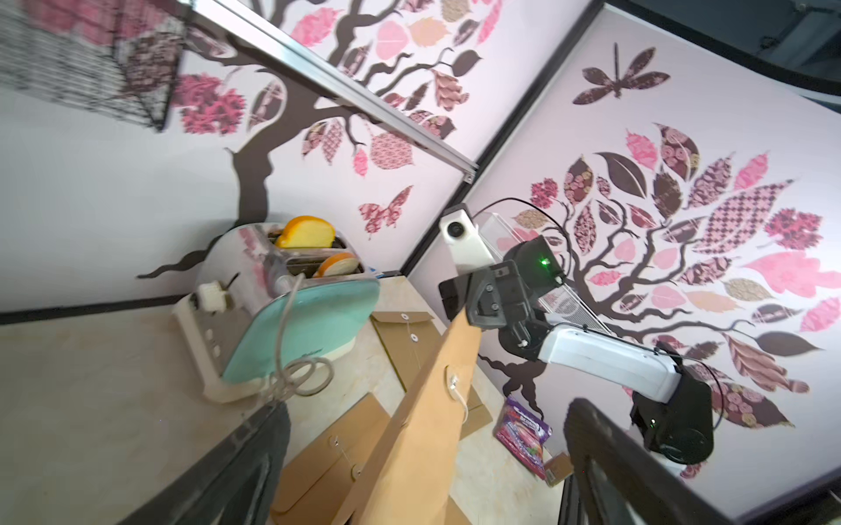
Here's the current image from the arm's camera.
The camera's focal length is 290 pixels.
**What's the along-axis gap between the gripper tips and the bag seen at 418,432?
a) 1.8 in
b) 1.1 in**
a

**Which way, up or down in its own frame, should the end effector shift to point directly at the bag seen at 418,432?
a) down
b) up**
a

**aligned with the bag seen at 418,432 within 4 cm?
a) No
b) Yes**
a

